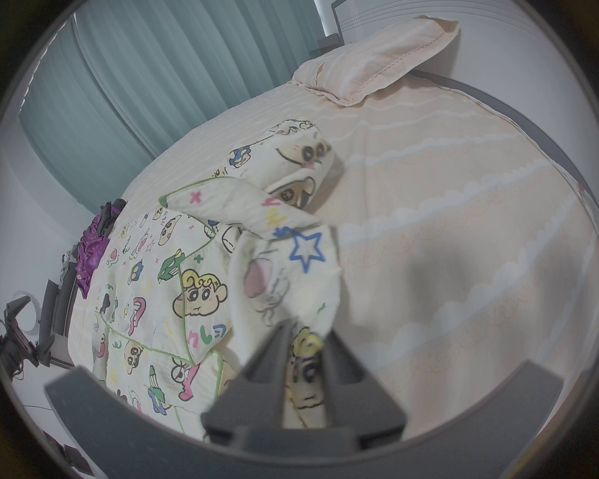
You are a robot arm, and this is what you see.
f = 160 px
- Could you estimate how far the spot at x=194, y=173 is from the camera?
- Roughly 28.5 cm.
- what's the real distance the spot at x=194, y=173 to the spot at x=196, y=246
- Straight line: 22.8 cm.
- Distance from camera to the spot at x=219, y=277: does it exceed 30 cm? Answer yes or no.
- no
